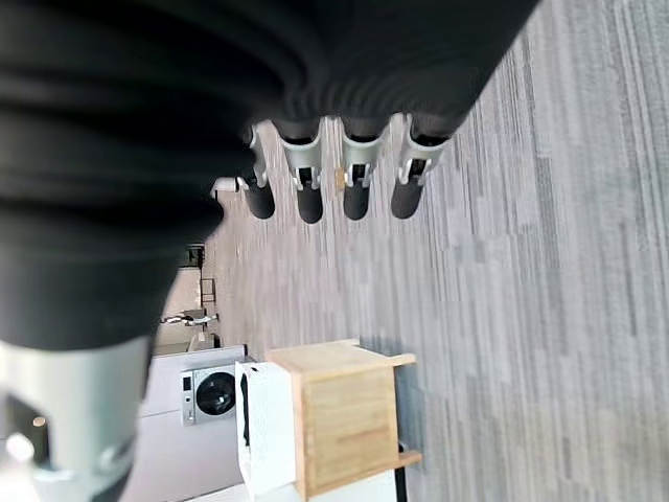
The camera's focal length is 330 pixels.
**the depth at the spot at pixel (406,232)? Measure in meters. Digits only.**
1.157

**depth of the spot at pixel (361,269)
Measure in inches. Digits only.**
55.6

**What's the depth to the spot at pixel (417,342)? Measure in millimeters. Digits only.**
1129

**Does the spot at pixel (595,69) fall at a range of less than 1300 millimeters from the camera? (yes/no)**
Yes.

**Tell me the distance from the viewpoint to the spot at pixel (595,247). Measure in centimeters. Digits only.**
67.2

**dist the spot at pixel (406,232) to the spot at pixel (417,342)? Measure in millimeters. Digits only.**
381

